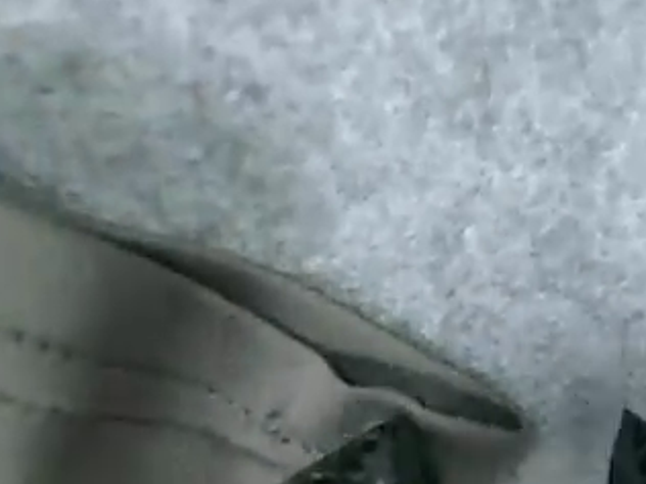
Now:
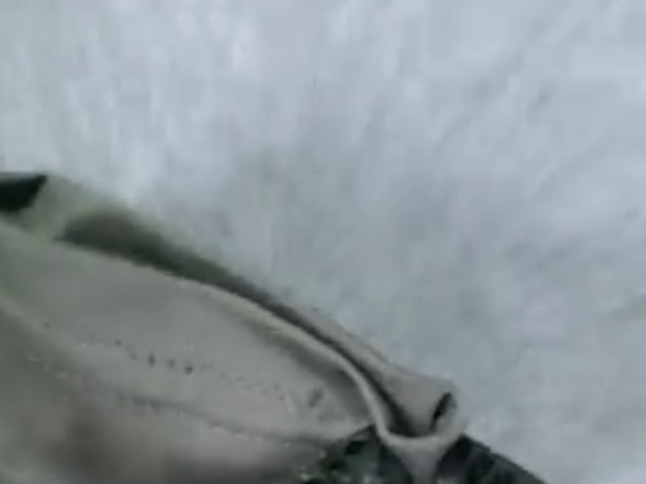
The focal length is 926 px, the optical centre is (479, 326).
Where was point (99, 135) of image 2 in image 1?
out of view
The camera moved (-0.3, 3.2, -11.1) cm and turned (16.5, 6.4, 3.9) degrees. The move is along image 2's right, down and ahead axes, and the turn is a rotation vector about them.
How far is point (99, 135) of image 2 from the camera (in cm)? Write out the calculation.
Match in image 1: out of view, so can't triangulate
Estimated depth: about 21.2 cm
